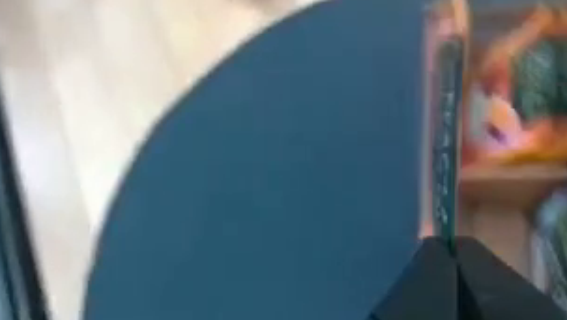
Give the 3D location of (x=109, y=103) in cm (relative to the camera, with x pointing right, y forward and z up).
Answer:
(-11.8, 45.7, 3.9)

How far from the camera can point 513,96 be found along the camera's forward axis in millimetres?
274

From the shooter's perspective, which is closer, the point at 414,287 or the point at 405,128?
the point at 414,287

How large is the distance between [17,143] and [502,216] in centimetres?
35.6

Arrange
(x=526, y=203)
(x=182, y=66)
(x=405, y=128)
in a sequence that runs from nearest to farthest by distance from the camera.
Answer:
(x=526, y=203) → (x=405, y=128) → (x=182, y=66)

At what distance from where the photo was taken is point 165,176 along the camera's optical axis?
1.348 ft

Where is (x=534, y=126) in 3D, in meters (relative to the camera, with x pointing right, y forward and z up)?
(0.115, 0.264, 0.016)

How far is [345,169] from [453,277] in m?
0.273

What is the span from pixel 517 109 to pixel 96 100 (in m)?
0.306

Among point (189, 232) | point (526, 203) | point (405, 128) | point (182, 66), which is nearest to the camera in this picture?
point (526, 203)

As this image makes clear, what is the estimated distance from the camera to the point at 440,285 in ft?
0.261

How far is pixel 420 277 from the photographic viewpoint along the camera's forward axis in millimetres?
82

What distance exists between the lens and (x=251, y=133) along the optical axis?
0.392m

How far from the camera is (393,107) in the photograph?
0.354 metres

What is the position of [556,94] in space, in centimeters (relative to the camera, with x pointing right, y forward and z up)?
(12.2, 25.5, 3.0)

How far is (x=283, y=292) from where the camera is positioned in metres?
0.345

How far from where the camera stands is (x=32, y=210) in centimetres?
45.5

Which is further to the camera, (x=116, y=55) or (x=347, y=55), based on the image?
(x=116, y=55)

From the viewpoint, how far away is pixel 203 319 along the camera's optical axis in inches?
14.26

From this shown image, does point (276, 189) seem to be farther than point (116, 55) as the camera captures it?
No

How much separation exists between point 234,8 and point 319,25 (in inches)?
2.75

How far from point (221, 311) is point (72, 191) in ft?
0.494

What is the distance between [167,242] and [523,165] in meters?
0.222
